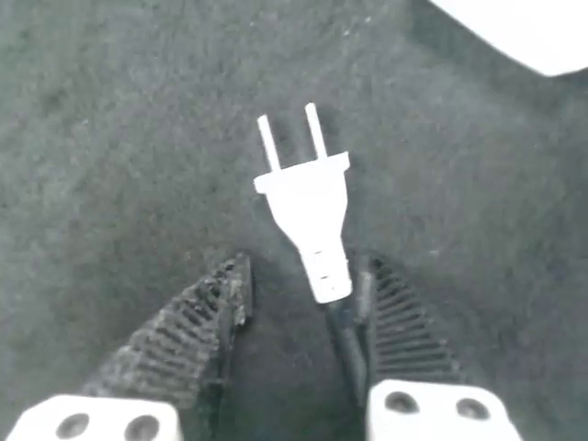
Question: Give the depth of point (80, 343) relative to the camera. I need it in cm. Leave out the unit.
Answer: 12

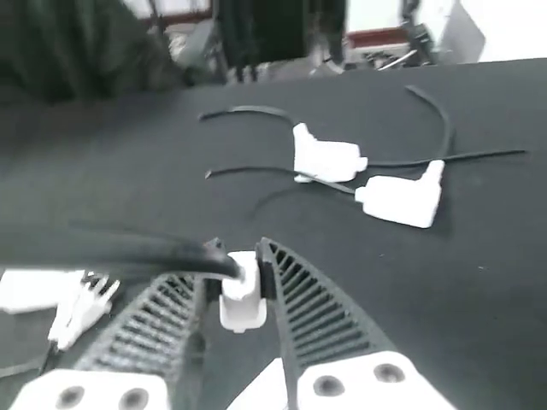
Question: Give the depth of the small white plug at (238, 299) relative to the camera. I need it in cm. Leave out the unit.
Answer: 12

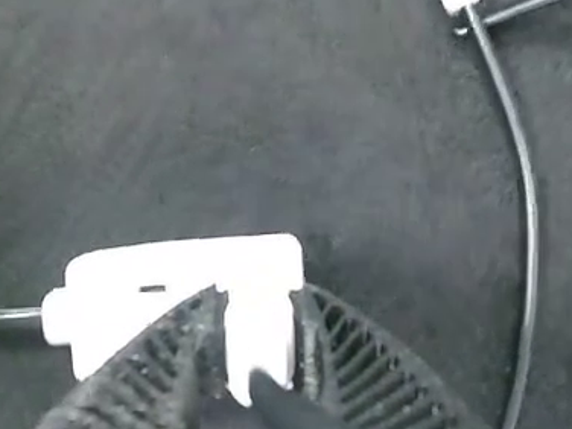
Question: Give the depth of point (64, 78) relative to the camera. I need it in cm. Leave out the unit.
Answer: 17

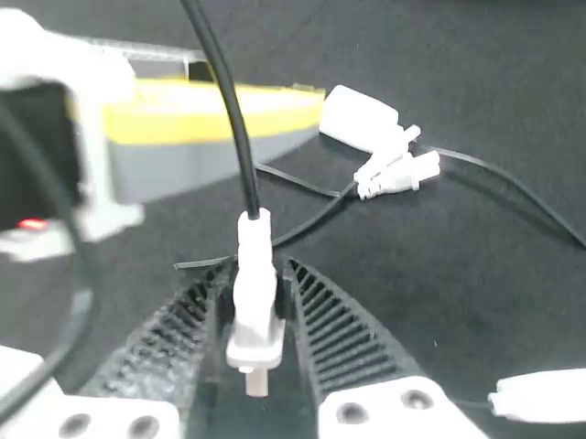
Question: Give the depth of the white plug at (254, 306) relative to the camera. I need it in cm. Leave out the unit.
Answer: 12

